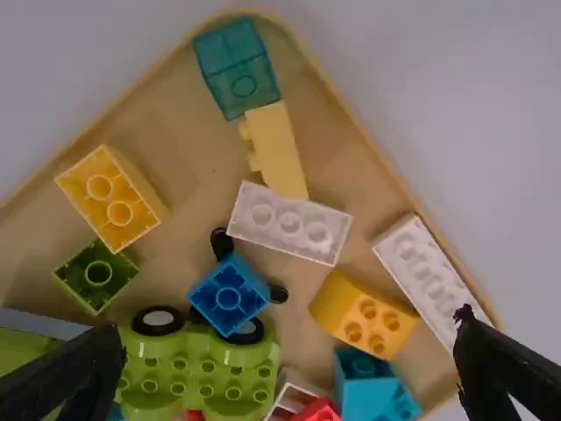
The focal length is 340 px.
Is the tool center point of the end effector to the left of the yellow block @ (115, 197)?
(a) Yes (b) No
b

Which way, up or down in the image, would the teal block @ (237, 66) have to slide to end up at the yellow block @ (115, 197)?
(a) up (b) down
b

pick one, left or right: which side of the yellow block @ (115, 197) is the teal block @ (237, 66) on in the picture?
(a) right (b) left
a

